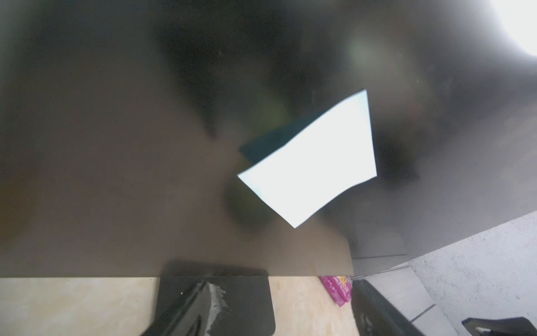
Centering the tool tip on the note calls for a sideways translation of 0.027 m to the right.
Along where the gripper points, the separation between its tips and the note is 0.053 m.
